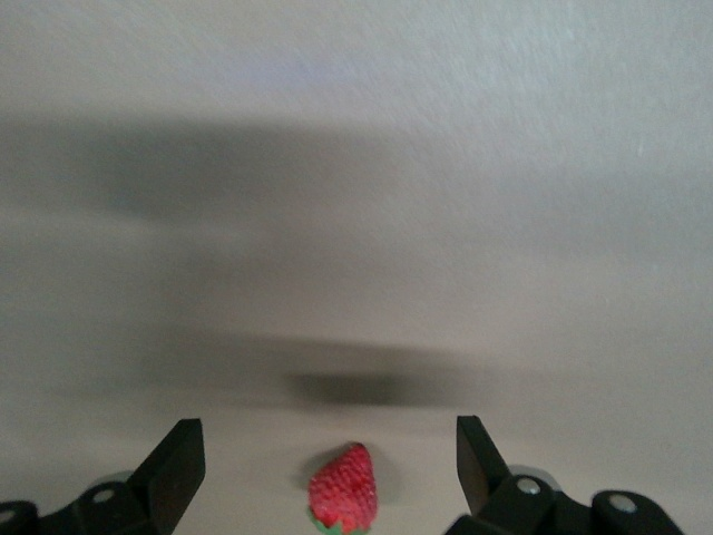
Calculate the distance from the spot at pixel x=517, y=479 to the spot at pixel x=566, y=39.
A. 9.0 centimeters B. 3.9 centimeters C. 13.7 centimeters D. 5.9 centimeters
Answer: C
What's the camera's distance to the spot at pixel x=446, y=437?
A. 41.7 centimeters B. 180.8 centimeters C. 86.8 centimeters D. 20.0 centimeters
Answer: D
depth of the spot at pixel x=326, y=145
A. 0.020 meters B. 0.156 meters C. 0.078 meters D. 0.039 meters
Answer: B
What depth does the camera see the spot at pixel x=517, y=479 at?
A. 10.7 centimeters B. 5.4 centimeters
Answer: A
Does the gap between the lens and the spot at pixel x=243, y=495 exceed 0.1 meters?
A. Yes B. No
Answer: A
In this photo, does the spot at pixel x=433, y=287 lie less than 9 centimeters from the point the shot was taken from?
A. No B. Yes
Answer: A
